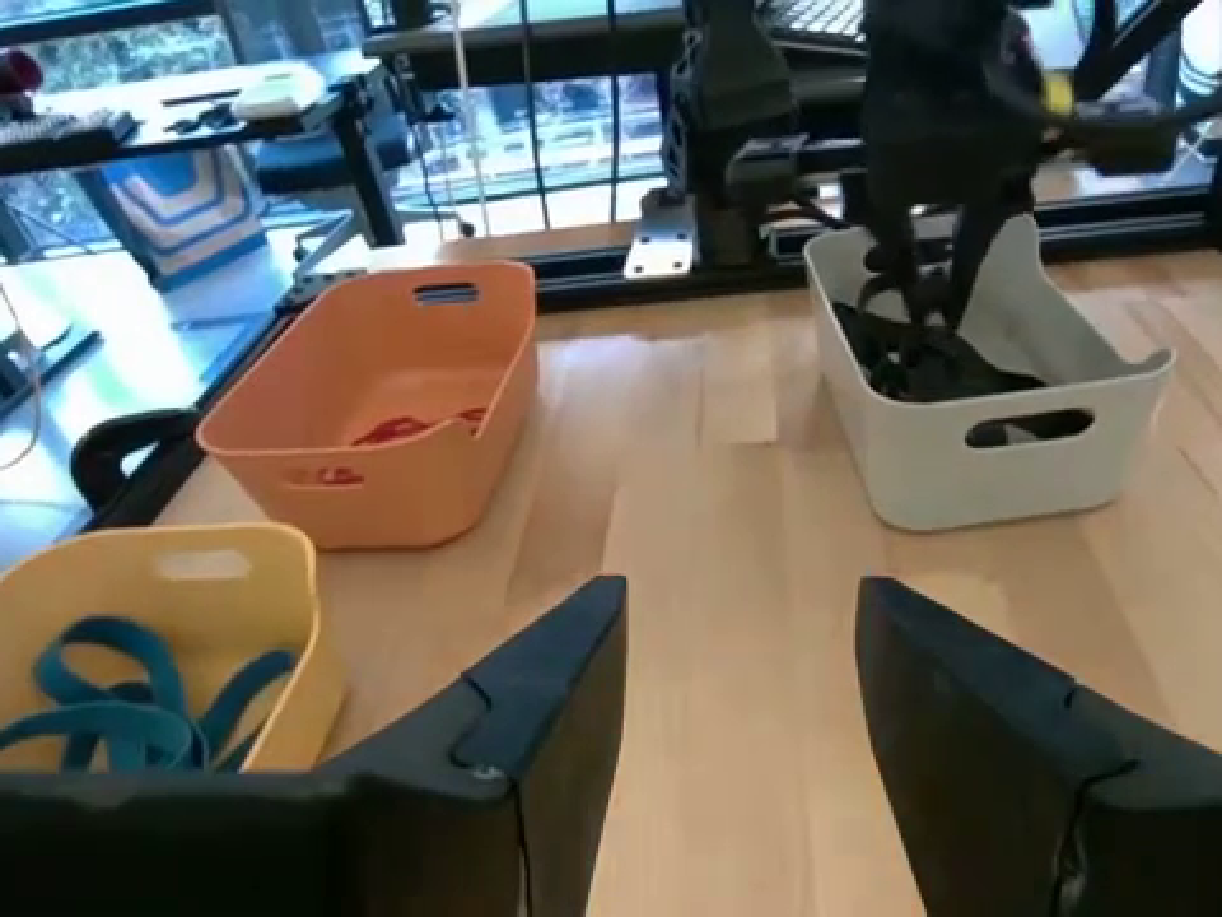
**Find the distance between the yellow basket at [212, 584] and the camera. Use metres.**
0.368 m

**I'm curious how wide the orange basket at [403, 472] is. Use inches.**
6.8 in

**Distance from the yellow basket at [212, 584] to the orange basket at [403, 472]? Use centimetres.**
9.7 cm

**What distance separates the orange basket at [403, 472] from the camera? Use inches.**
16.0 in

